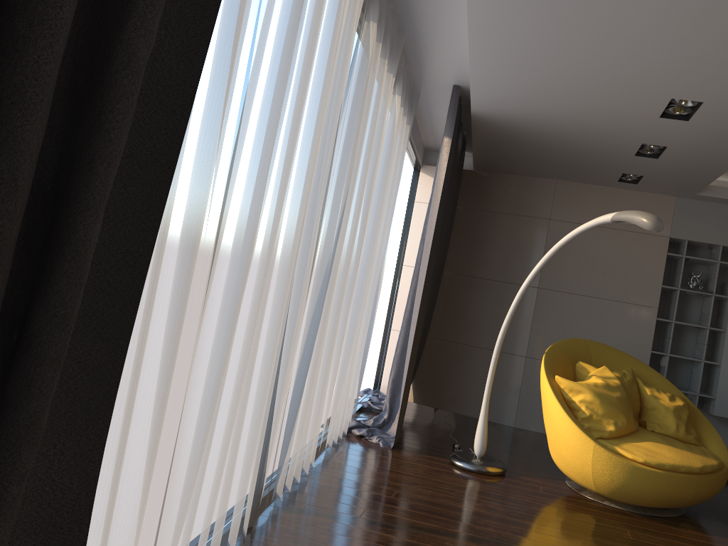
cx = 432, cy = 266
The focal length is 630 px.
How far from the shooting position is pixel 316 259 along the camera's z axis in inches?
118

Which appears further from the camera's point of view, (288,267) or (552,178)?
(552,178)

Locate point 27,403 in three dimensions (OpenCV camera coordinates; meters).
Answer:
(-0.54, 0.18, 0.84)

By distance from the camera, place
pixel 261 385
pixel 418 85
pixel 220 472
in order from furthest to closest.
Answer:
pixel 418 85 → pixel 261 385 → pixel 220 472

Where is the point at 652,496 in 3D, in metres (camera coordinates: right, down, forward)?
(1.33, 1.39, 3.78)

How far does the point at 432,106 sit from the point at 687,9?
282 centimetres

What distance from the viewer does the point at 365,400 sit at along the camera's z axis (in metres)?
5.90

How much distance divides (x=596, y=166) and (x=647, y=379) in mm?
1879

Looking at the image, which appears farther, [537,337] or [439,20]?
[537,337]

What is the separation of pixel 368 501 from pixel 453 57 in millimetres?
2787

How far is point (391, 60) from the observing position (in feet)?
12.4

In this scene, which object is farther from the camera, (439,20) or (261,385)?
(439,20)

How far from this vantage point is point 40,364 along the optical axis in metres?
0.85

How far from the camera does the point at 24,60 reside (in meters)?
0.74

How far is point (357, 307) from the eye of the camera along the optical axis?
160 inches

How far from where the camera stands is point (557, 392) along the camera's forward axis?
161 inches

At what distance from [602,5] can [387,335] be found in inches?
182

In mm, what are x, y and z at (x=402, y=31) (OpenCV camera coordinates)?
(-184, -1453, 3865)

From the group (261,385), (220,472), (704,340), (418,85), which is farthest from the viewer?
(704,340)

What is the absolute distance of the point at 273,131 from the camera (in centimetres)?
195

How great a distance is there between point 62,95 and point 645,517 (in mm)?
3941

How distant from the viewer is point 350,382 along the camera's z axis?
4396 millimetres

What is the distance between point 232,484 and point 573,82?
2.82 metres
